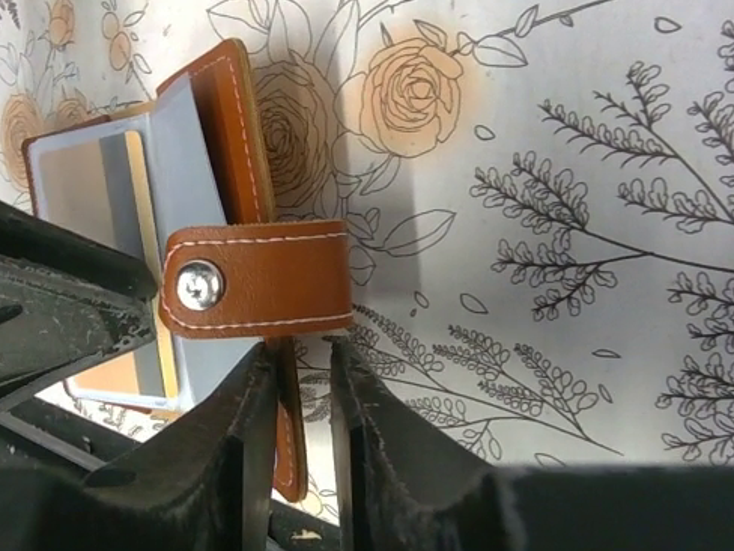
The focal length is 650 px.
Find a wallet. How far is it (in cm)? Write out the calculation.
Position in the image: (271, 264)
Edge pixels: (161, 269), (346, 270)
Apparent span = sqrt((346 - 161)^2 + (270 - 269)^2) = 185 px
Real span ≈ 3.6 cm
Depth = focal length * real span / apparent span = 650 * 3.6 / 185 = 12.6 cm
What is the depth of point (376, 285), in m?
0.160
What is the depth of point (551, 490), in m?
0.033
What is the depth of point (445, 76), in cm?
13.9
